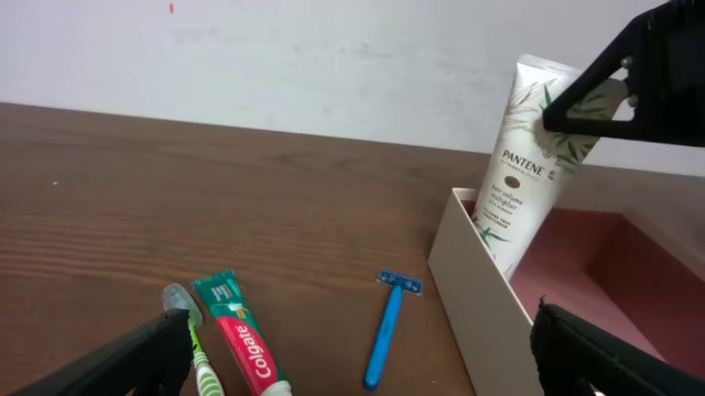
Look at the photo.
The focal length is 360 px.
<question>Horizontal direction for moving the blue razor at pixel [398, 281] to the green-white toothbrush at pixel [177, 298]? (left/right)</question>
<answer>Left.</answer>
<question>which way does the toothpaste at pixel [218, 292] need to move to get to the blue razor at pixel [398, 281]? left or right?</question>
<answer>Right.</answer>
